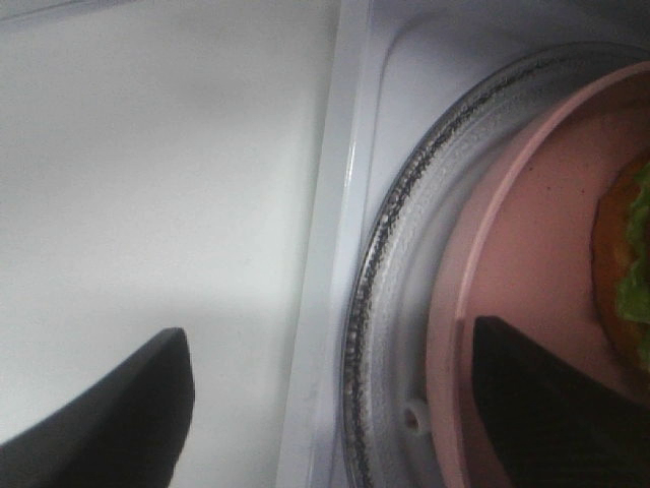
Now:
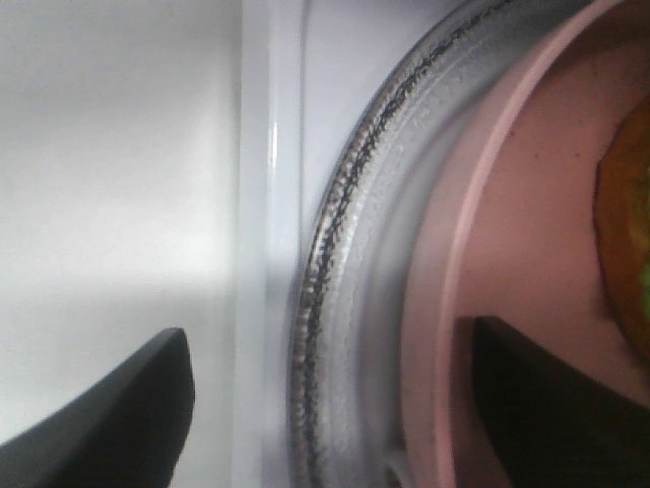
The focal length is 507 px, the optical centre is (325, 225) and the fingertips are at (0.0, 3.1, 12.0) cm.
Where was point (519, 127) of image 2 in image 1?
[537, 164]
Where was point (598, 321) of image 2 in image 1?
[586, 324]
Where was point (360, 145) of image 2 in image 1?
[414, 166]
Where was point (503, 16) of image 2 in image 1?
[533, 79]
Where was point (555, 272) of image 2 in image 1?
[554, 281]
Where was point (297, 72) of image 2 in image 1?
[374, 103]
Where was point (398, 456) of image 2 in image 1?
[417, 404]
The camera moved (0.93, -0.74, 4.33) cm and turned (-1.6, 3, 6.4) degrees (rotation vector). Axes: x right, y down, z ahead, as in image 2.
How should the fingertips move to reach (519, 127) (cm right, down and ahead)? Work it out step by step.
Same point in image 1: (537, 164)
Lens distortion: small
Without the rotation = (537, 164) rotated by (1.6, -3, -6.4) degrees = (499, 129)
Parallax in x = 499 − 519 = -20 px
Pixels from centre = 499 − 325 = 174 px
Depth = (focal length × move right − pixels from centre × move ahead) ÷ parallax = (507 × 0.93 − 174 × 4.33) ÷ (-20) = (471.51 − 753.42) ÷ (-20) = -281.91 ÷ (-20) = 14.1 cm
Right of the camera = (x − centre x) × depth ÷ focal length = (519 − 325) × 14.1 ÷ 507 = 5.4 cm
Down from the camera = (y − centre y) × depth ÷ focal length = (127 − 225) × 14.1 ÷ 507 = -2.7 cm
Offset = (right, down, depth) − fingertips = (5.4, -2.7, 14.1) − (0.0, 3.1, 12.0) = (5.4, -5.8, 2.1) cm
Is that point where the fingertips would close? no
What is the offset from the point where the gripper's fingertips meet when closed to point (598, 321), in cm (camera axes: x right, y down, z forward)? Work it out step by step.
Same point in image 1: (586, 324)
Lens distortion: small
Without the rotation = (586, 324) rotated by (1.6, -3, -6.4) degrees = (561, 280)
Parallax in y = 280 − 321 = -41 px
Pixels from centre = 280 − 225 = 55 px
Depth = (focal length × move down − pixels from centre × move ahead) ÷ parallax = (507 × (-0.74) − 55 × 4.33) ÷ (-41) = (-375.18 − 238.15) ÷ (-41) = -613.33 ÷ (-41) = 15.0 cm
Right of the camera = (x − centre x) × depth ÷ focal length = (598 − 325) × 15.0 ÷ 507 = 8.1 cm
Down from the camera = (y − centre y) × depth ÷ focal length = (321 − 225) × 15.0 ÷ 507 = 2.8 cm
Offset = (right, down, depth) − fingertips = (8.1, 2.8, 15.0) − (0.0, 3.1, 12.0) = (8.1, -0.3, 3.0) cm
Is that point where the fingertips would close? no
